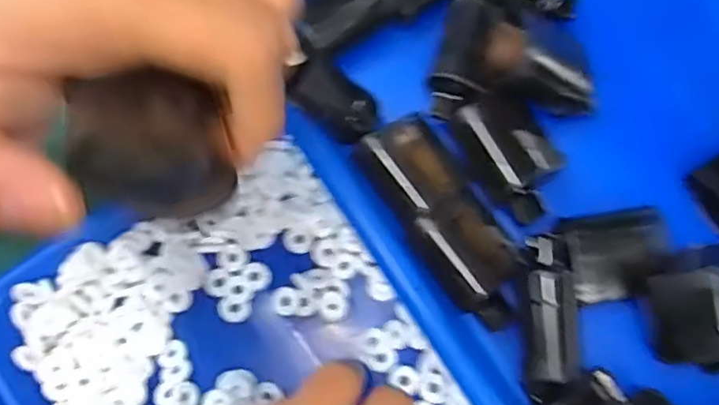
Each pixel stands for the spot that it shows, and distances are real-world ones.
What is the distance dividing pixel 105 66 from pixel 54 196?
3.7 centimetres

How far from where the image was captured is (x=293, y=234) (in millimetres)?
317

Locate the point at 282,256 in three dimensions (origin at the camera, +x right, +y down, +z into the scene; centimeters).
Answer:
(-3.7, 2.7, 31.4)

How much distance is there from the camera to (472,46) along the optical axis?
0.292 m

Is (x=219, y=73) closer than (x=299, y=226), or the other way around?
(x=219, y=73)

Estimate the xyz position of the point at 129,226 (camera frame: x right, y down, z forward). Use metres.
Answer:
(-0.108, 0.012, 0.306)

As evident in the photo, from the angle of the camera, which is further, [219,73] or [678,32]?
[678,32]

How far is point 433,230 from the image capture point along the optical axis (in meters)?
0.261

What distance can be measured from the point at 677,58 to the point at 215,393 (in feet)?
0.924

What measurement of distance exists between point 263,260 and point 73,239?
86 mm

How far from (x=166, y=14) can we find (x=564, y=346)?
17.5cm

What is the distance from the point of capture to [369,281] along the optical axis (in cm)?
30.9

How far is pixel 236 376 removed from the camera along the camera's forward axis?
0.968ft

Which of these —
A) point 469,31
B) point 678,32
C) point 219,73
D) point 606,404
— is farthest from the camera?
point 678,32

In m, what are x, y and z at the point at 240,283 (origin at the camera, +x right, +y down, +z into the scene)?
(-0.058, 0.040, 0.310)

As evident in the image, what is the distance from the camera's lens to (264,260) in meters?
0.315

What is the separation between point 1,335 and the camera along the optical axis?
0.967 ft

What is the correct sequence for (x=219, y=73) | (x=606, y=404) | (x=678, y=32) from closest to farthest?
(x=219, y=73), (x=606, y=404), (x=678, y=32)

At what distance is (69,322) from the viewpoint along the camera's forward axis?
301mm

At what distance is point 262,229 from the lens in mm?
315

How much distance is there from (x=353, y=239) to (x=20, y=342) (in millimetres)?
160

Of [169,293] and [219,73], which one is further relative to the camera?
[169,293]

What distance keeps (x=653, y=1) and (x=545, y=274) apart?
0.178m
